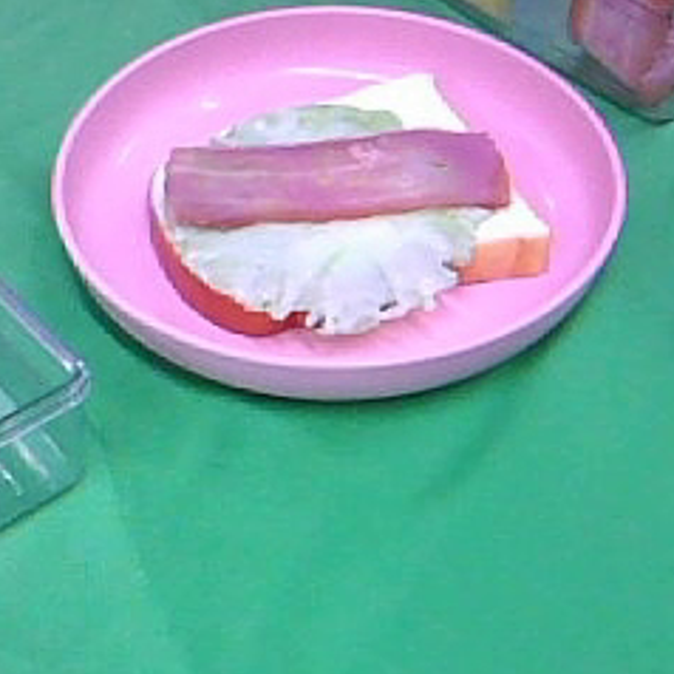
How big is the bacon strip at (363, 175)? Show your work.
Physical size ≈ 12.6 cm
Edges: (164, 190), (503, 165)
Size in pixels = sqrt((503 - 164)^2 + (190 - 165)^2) = 340 px
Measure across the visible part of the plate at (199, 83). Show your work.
Physical size ≈ 20.7 cm
Edges: (55, 202), (624, 202)
Size in pixels = 624 - 55 = 569 px
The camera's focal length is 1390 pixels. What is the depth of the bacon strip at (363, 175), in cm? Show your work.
Depth = focal length * physical size / size in pixels = 1390 * 12.6 / 340 = 51.5 cm
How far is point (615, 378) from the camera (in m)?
0.491
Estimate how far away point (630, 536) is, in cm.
44.7
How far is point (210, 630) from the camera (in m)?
0.426
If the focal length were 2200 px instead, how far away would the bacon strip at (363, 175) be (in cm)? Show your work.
Depth = focal length * physical size / size in pixels = 2200 * 12.6 / 340 = 81.5 cm
